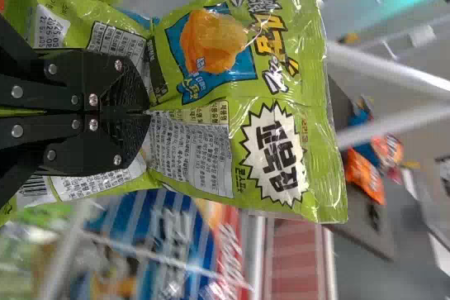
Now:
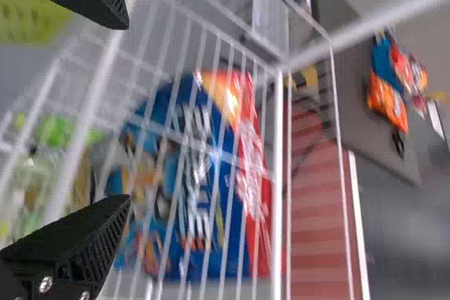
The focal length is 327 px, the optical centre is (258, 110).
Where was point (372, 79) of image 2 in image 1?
[350, 154]
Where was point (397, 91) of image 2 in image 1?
[374, 166]
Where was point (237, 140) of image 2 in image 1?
[217, 250]
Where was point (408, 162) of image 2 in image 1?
[383, 236]
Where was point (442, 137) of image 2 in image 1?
[416, 200]
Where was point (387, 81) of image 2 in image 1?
[365, 157]
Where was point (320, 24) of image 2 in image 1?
hidden
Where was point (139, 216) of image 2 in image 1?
out of view
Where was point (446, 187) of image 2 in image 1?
[420, 251]
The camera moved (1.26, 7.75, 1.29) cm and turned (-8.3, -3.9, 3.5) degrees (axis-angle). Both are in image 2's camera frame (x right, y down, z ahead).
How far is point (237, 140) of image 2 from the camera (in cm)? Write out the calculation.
Match in image 1: (217, 250)
Lens distortion: small
With the camera's turn undone = (217, 250) rotated by (8.3, 3.9, -3.5) degrees = (248, 198)
Disparity in y = 198 - 140 = 58 px
Pixels from centre = 198 - 110 = 88 px
Depth = (focal length * move down - pixels from centre * move ahead) / disparity = (327 * 7.75 - 88 * 1.29) / 58 = (2534.25 - 113.52) / 58 = 2420.73 / 58 = 41.7 cm
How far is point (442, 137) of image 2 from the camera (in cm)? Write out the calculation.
Match in image 1: (416, 200)
Lens distortion: small
With the camera's turn undone = (416, 200) rotated by (8.3, 3.9, -3.5) degrees = (444, 143)
Disparity in y = 143 - 137 = 6 px, too small to triangulate
Depth: about 491.0 cm
